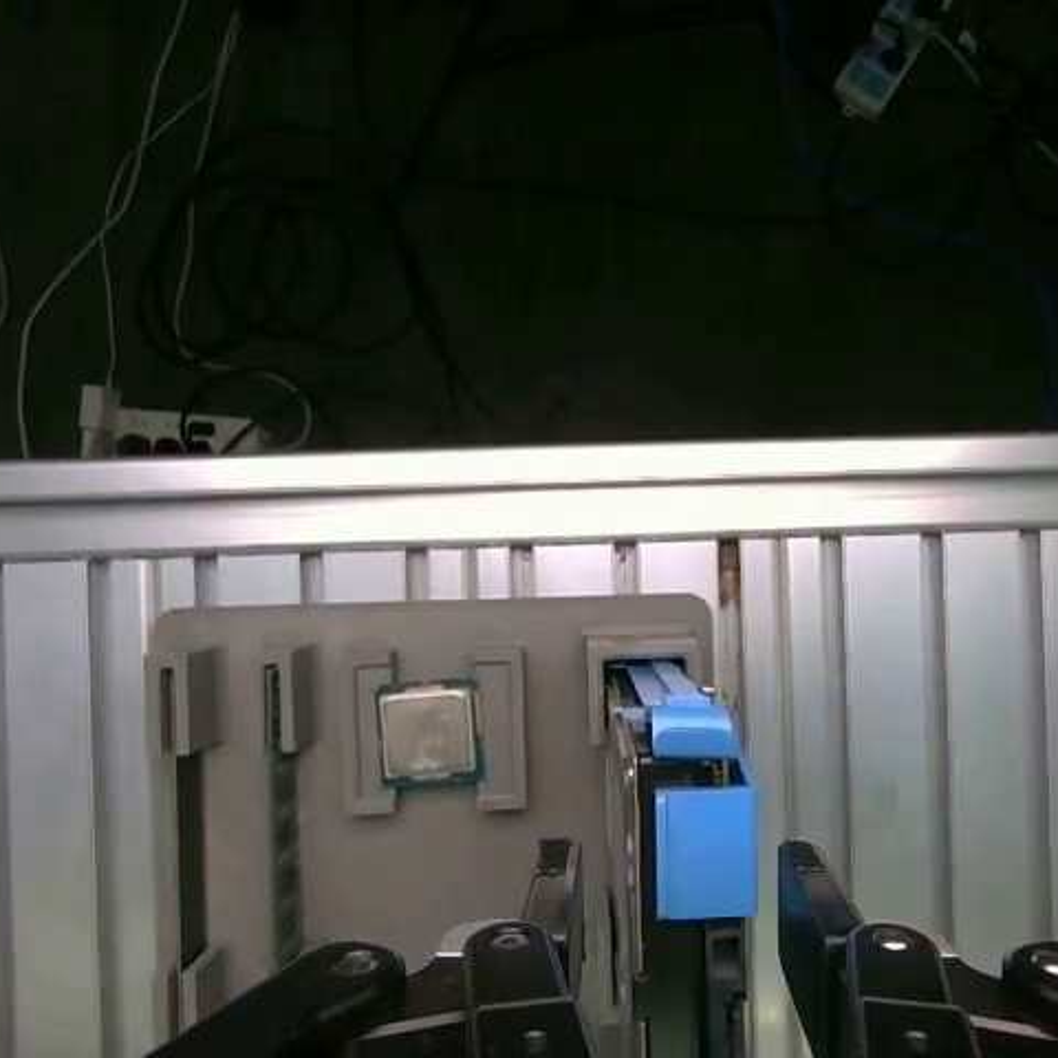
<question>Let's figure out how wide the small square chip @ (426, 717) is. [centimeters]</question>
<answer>3.4 centimeters</answer>
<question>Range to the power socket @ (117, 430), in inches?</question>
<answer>44.5 inches</answer>
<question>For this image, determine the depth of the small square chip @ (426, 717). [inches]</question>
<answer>12.2 inches</answer>
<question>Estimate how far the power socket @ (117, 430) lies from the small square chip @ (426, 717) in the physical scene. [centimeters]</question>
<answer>103.7 centimeters</answer>
